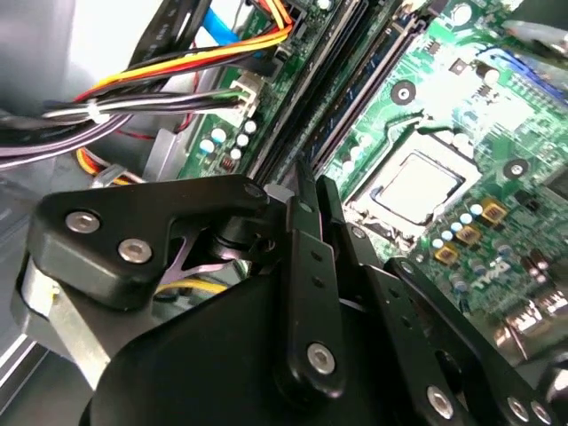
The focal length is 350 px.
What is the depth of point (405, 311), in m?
0.09
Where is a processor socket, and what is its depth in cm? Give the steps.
Position in the image: (424, 175)
Endpoints: (385, 224), (450, 145)
Apparent span = √((450 − 385)² + (224 − 145)²) = 102 px
Physical span ≈ 5.6 cm
Distance = focal length × physical span / apparent span = 350 × 5.6 / 102 = 19.2 cm
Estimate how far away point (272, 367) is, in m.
0.06
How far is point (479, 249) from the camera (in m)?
0.22
